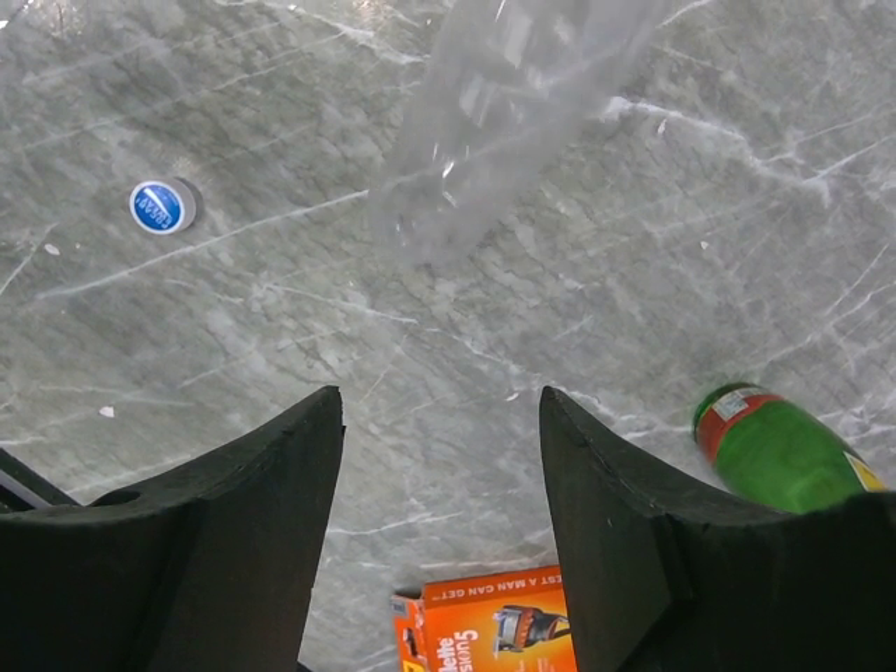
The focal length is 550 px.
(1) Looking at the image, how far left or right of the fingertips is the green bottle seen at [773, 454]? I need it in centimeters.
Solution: Right: 18.2 cm
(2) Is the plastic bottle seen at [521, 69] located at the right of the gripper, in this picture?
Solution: Yes
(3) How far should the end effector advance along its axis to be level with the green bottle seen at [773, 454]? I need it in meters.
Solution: 0.065 m
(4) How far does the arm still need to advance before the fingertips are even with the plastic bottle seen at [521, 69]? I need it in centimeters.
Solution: 21.8 cm
